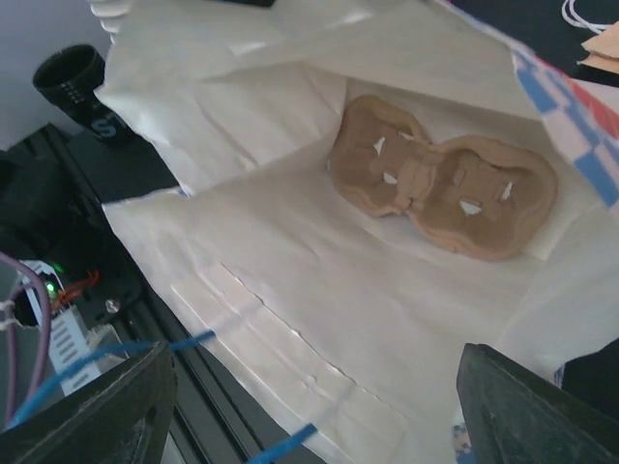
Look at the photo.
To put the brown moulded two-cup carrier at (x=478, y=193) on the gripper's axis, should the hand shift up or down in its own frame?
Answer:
To aim directly at the brown moulded two-cup carrier at (x=478, y=193), the end effector must shift, in its own frame, down.
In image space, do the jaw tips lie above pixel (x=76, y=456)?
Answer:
Yes.
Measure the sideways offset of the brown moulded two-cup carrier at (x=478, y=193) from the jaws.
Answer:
For the brown moulded two-cup carrier: 148mm to the right.
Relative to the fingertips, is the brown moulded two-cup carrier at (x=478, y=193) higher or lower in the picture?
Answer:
The brown moulded two-cup carrier at (x=478, y=193) is higher in the picture.
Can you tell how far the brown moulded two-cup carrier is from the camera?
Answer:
340mm, roughly.
